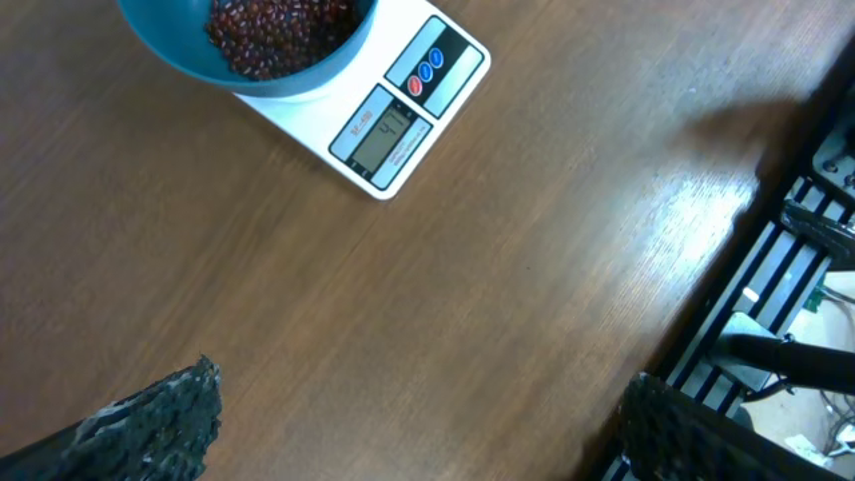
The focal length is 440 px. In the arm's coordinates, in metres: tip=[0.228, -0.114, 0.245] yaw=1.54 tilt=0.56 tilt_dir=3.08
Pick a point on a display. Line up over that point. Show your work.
Display: pixel (393, 124)
Spot straight below the gripper: (421, 315)
Error right in the image ~ -0.024 m
Error up in the image ~ 0.150 m
Image right, in the arm's axes = (cos(yaw), sin(yaw)) = (cos(1.54), sin(1.54)) = (0.031, 1.000)
Image up, in the arm's axes = (-sin(yaw), cos(yaw)) = (-1.000, 0.031)
Move = error right * image right + error up * image up = -0.024 * (0.031, 1.000) + 0.150 * (-1.000, 0.031) = (-0.151, -0.019) m
Target = tip + move = (0.228, -0.114) + (-0.151, -0.019) = (0.077, -0.133) m
Distance to move = sqrt((-0.151)**2 + (-0.019)**2) = 0.152 m
Lined up to begin with (within 0.02 m)? 0.152 >= 0.02, so no
